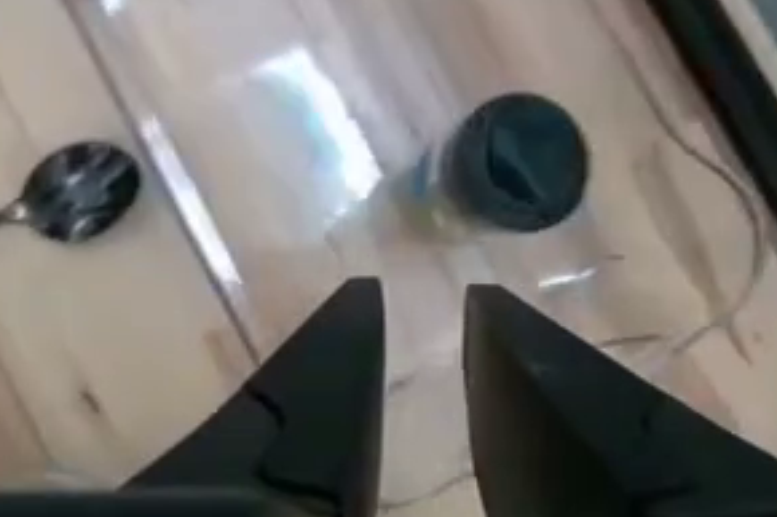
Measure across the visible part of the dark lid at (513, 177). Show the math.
Physical span: about 4.3 cm
Opposite edges: (513, 95), (513, 231)
Span in pixels = 231 - 95 = 136 px
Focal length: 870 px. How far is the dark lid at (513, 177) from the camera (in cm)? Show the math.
Depth = focal length * physical span / span in pixels = 870 * 4.3 / 136 = 27.5 cm
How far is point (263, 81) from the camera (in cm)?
38.0
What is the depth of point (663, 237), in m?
0.391
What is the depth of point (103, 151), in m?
0.350
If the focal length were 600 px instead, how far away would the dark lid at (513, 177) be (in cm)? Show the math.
Depth = focal length * physical span / span in pixels = 600 * 4.3 / 136 = 19.0 cm
